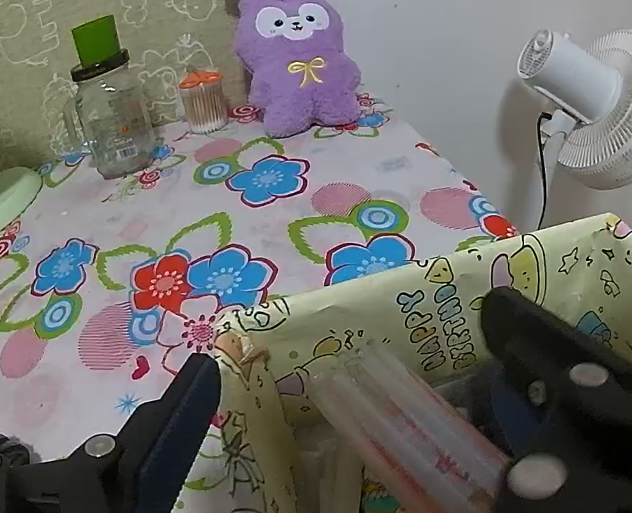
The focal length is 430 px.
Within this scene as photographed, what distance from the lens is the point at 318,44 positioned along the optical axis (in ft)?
1.517

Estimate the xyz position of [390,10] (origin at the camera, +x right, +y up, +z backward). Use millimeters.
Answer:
(106, 370, -563)

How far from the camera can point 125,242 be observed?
370 mm

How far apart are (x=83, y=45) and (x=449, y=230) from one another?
1.386ft

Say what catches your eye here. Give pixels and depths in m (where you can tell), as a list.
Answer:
- small cotton-swab jar [203, 101]: 0.505 m
- purple plush bunny [299, 58]: 0.459 m
- green patterned board [105, 11]
- white floor fan [607, 107]: 0.519 m
- table [336, 177]: 0.410 m

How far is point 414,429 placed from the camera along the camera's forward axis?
133 millimetres

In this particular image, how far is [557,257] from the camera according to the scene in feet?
0.574

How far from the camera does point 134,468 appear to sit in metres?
0.071

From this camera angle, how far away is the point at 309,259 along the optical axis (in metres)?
0.324

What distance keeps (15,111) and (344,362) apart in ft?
2.026

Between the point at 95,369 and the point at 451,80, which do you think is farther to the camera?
the point at 451,80

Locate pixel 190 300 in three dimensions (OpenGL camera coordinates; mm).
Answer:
(-92, -32, -305)

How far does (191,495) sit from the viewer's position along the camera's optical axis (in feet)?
0.640

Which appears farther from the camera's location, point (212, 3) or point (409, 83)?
point (409, 83)

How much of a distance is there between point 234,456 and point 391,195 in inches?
11.87

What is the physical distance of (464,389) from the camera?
0.655ft

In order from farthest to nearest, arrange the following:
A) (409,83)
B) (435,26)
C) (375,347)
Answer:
(409,83) → (435,26) → (375,347)

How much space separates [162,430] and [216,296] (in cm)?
22.7
